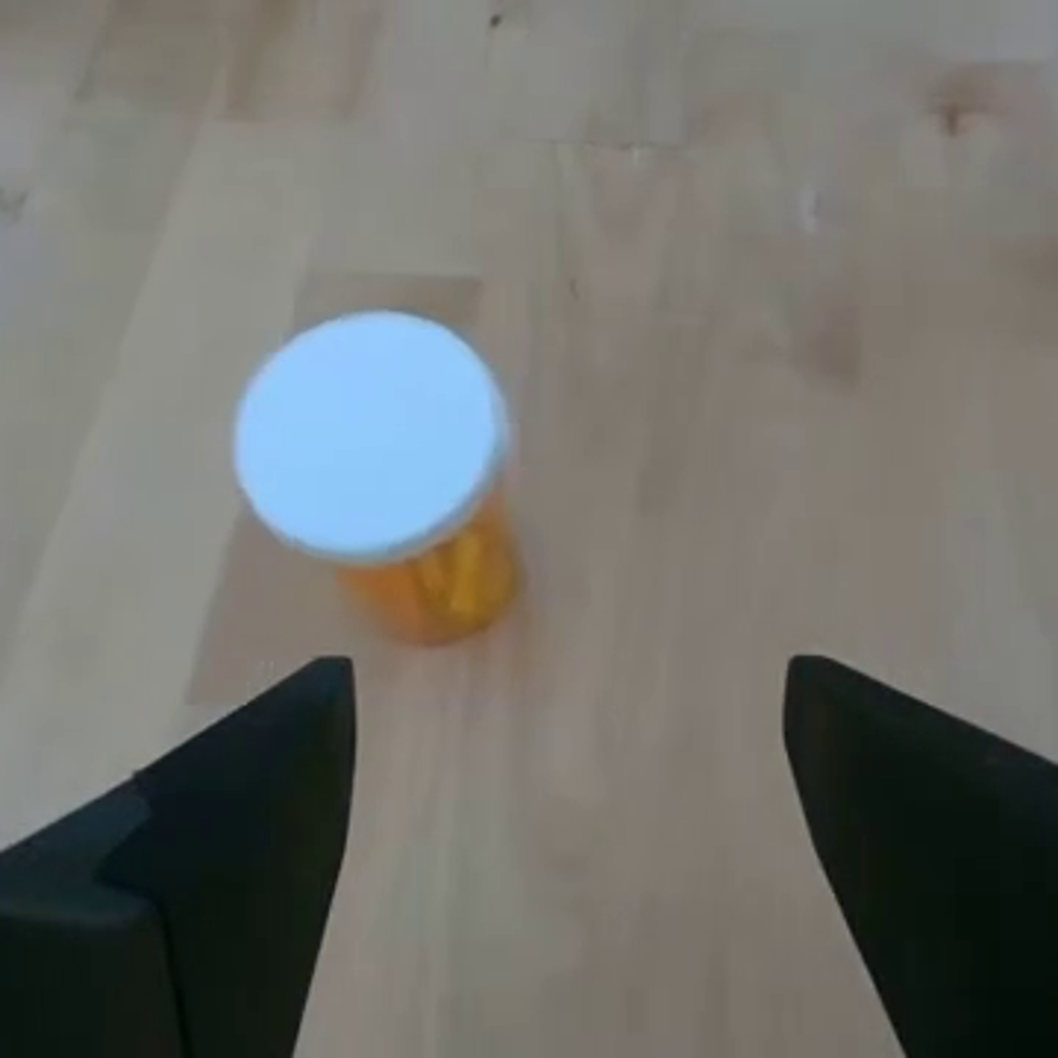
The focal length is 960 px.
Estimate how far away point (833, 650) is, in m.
0.20
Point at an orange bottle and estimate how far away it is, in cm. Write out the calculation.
Position in the image: (380, 474)
Edge pixels: (242, 491), (500, 470)
Size in the image = √((500 − 242)² + (491 − 470)²) = 259 px
True size ≈ 4.2 cm
Distance = focal length × true size / size in the image = 960 × 4.2 / 259 = 15.6 cm
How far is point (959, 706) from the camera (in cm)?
18.8
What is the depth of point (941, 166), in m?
0.24
